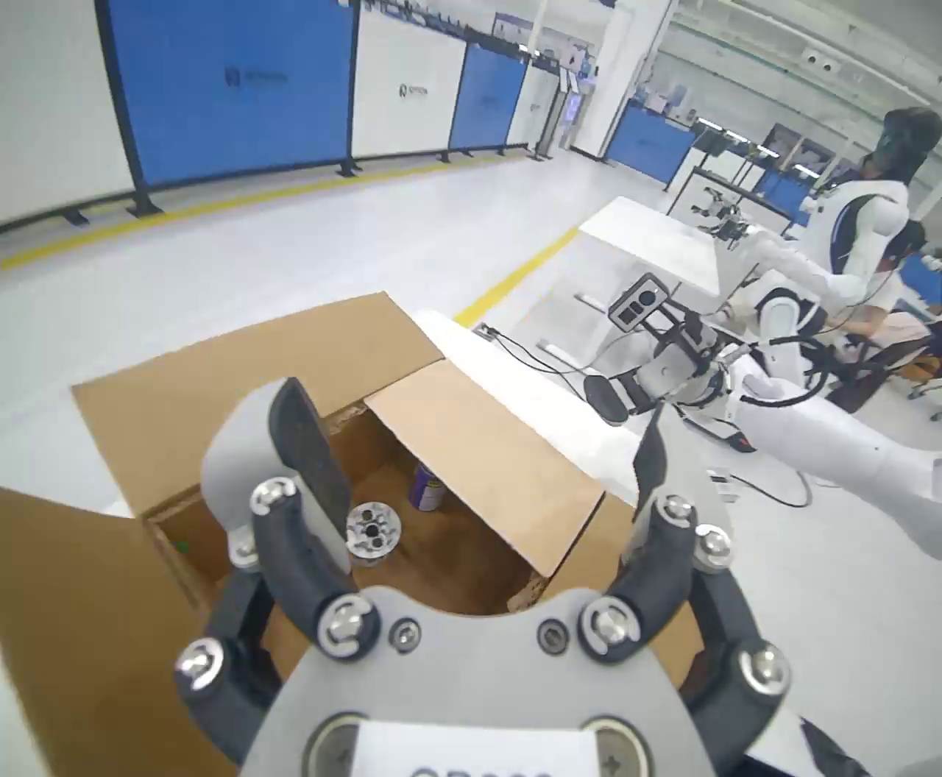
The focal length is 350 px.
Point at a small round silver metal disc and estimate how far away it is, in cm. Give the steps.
Pixel: (374, 529)
Endpoints: (374, 502), (374, 563)
Size in the image = 563 − 502 = 61 px
True size ≈ 6.7 cm
Distance from the camera = focal length × true size ÷ size in the image = 350 × 6.7 ÷ 61 = 38.4 cm
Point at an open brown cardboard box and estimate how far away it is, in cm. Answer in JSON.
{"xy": [221, 352], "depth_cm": 31.5}
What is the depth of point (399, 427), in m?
0.34
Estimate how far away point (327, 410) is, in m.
0.32
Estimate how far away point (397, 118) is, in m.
2.81
